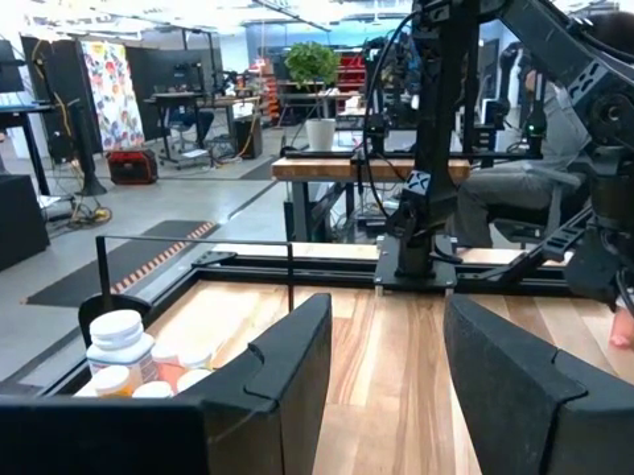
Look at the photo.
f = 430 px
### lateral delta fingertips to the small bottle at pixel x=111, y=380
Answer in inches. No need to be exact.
8 inches to the left, roughly.

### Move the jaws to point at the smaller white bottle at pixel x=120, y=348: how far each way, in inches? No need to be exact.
Slide 8 inches to the left and 6 inches down.

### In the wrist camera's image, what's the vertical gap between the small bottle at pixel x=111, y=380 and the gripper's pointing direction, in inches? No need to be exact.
The small bottle at pixel x=111, y=380 is 6 inches down.

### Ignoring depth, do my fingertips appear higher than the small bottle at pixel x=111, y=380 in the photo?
Yes.

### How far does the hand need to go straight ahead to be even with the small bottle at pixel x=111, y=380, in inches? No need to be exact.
7 inches more.

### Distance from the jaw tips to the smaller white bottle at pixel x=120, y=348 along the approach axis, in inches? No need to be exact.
8 inches from the fingertips.

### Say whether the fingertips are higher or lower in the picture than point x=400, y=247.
The fingertips are lower in the picture.

